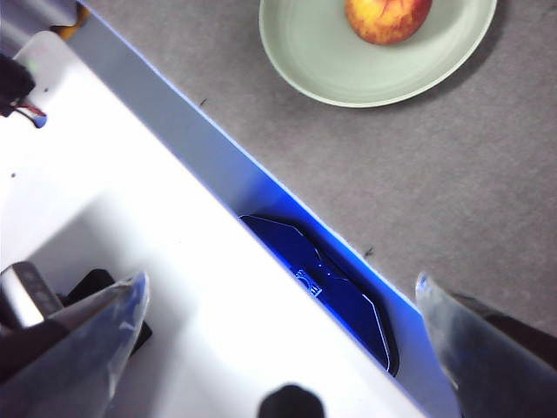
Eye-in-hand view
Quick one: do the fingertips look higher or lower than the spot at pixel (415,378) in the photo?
higher

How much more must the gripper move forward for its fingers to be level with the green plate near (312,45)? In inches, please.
~11.2 inches

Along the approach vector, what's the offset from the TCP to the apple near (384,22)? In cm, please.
~21.8 centimeters

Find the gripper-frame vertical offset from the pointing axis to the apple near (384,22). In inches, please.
3.8 inches up

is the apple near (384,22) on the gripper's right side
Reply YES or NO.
YES

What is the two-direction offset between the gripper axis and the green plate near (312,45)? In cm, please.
2.6 centimeters to the right; 8.1 centimeters up

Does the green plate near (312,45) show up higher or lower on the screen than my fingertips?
higher

